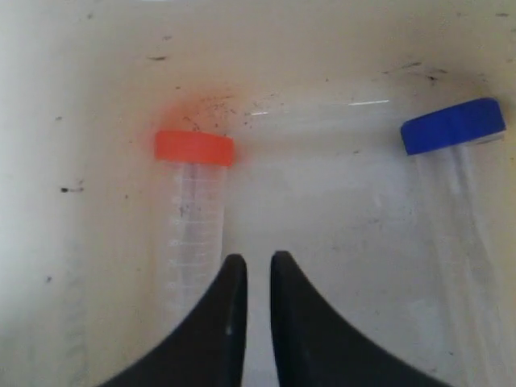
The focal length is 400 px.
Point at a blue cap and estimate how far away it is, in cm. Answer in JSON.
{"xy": [477, 118], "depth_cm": 13.7}
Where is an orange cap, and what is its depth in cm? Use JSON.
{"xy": [174, 145], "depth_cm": 16.6}
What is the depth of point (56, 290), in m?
0.13
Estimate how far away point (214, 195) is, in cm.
18.8
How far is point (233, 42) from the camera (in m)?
0.13
